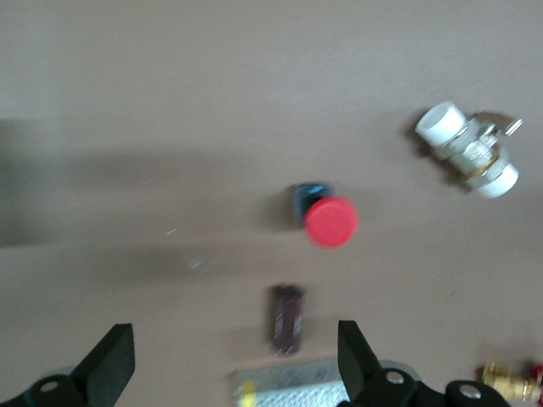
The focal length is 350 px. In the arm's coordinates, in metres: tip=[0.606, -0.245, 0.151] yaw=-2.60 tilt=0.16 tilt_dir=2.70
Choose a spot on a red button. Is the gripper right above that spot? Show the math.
Red button: at (331, 221)
Where the gripper would land: (232, 226)
Gap right in the image ≈ 0.073 m
Gap up in the image ≈ 0.021 m
Image right, in the arm's axes = (cos(yaw), sin(yaw)) = (cos(-2.60), sin(-2.60)) = (-0.857, -0.516)
Image up, in the arm's axes = (-sin(yaw), cos(yaw)) = (0.516, -0.857)
Move = gap right × image right + gap up × image up = 0.073 × (-0.857, -0.516) + 0.021 × (0.516, -0.857) = (-0.052, -0.056) m
Target = tip + move = (0.606, -0.245) + (-0.052, -0.056) = (0.554, -0.301) m
Distance to move = √((-0.052)² + (-0.056)²) = 0.076 m
Lined up (within 0.02 m)? 0.076 ≥ 0.02, so no
